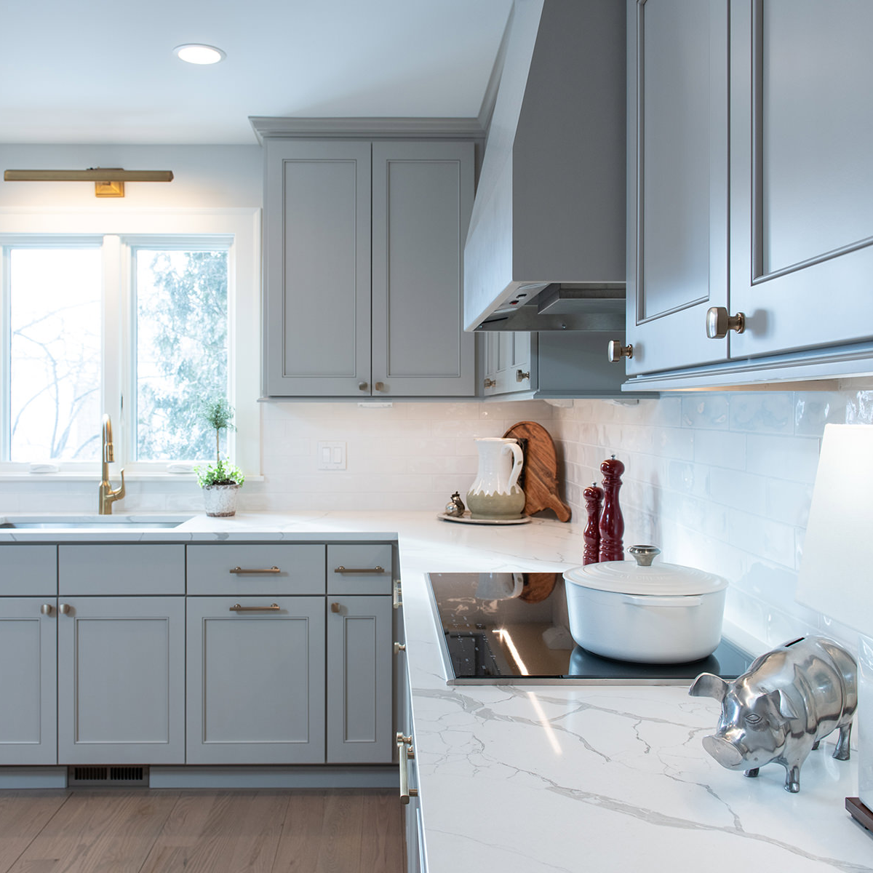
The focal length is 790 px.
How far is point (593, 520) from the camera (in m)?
2.078
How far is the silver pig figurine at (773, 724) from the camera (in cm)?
87.8
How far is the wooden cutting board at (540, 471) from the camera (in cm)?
303.5
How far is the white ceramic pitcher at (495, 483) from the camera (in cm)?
287.9
